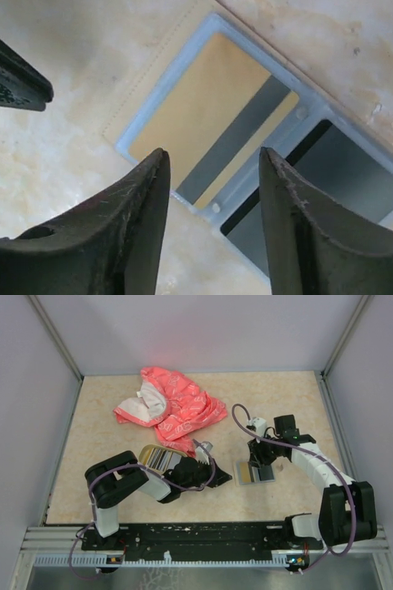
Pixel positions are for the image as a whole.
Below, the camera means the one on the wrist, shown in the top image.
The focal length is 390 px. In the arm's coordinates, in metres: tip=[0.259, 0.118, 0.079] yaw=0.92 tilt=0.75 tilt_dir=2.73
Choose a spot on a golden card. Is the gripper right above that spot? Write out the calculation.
Golden card: pixel (203, 104)
Spot straight below the gripper: (239, 124)
Gap right in the image ≈ -0.020 m
Gap up in the image ≈ 0.010 m
Image right, in the arm's axes = (cos(yaw), sin(yaw)) = (cos(0.92), sin(0.92)) = (0.606, 0.796)
Image up, in the arm's axes = (-sin(yaw), cos(yaw)) = (-0.796, 0.606)
Move = gap right * image right + gap up * image up = -0.020 * (0.606, 0.796) + 0.010 * (-0.796, 0.606) = (-0.020, -0.010) m
Target = tip + move = (0.259, 0.118) + (-0.020, -0.010) = (0.239, 0.108) m
Distance to move = sqrt((-0.020)^2 + (-0.010)^2) = 0.022 m
Lined up (within 0.02 m)? 0.022 >= 0.02, so no
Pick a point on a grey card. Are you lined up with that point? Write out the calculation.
Grey card: pixel (345, 175)
Spot straight below the gripper: (239, 124)
Gap right in the image ≈ 0.053 m
Gap up in the image ≈ -0.021 m
Image right, in the arm's axes = (cos(yaw), sin(yaw)) = (cos(0.92), sin(0.92)) = (0.606, 0.796)
Image up, in the arm's axes = (-sin(yaw), cos(yaw)) = (-0.796, 0.606)
Move = gap right * image right + gap up * image up = 0.053 * (0.606, 0.796) + (-0.021) * (-0.796, 0.606) = (0.049, 0.029) m
Target = tip + move = (0.259, 0.118) + (0.049, 0.029) = (0.308, 0.147) m
Distance to move = sqrt(0.049^2 + 0.029^2) = 0.057 m
Lined up (within 0.02 m)? 0.057 >= 0.02, so no
